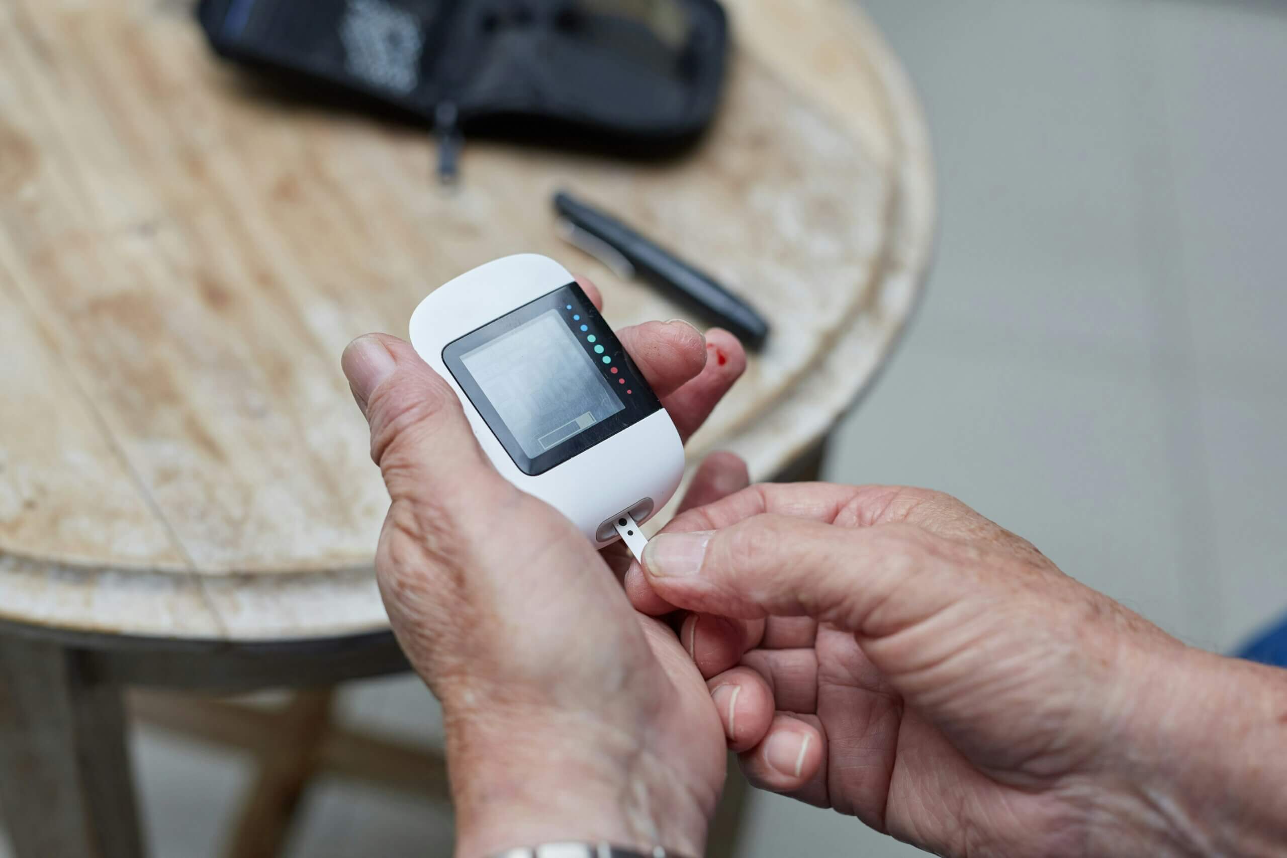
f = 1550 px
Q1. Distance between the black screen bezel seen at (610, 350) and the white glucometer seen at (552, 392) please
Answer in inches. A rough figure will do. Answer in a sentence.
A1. The vector from the black screen bezel seen at (610, 350) to the white glucometer seen at (552, 392) has a length of 1 inch.

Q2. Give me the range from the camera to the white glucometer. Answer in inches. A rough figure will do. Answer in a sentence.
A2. The camera depth at the white glucometer is 19 inches.

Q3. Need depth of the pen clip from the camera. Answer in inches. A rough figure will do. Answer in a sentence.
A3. The camera is separated from the pen clip by 22 inches.

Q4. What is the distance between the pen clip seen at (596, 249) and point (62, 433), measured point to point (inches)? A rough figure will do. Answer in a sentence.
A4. Between the pen clip seen at (596, 249) and point (62, 433), the distance is 8 inches.

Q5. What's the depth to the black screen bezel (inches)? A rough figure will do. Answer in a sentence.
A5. The range from the camera to the black screen bezel is 19 inches.

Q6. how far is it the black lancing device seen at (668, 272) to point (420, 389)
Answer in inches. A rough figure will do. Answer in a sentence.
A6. Going straight from the black lancing device seen at (668, 272) to point (420, 389) covers 6 inches.

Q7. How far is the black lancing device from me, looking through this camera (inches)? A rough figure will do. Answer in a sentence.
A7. The distance from the camera to the black lancing device is 22 inches.

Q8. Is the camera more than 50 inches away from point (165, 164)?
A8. Nope.

